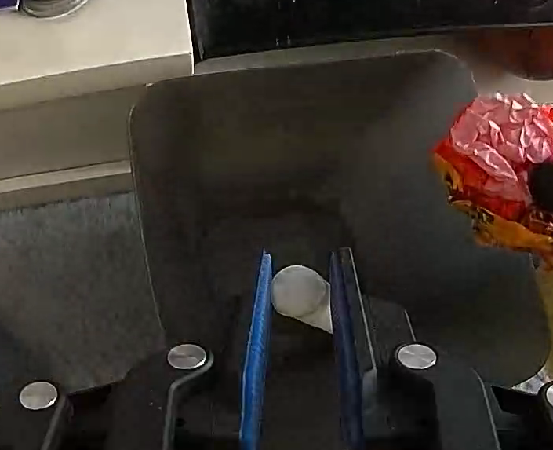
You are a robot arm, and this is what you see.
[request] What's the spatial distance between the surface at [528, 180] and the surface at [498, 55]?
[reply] ~0.363m
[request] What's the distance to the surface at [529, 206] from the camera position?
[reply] ~0.148m
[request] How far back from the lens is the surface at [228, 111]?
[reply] ~0.234m
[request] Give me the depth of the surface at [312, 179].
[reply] ~0.234m
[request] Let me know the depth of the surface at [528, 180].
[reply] ~0.147m
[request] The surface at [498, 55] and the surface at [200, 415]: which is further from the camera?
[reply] the surface at [498, 55]
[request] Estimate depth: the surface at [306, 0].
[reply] ~0.274m
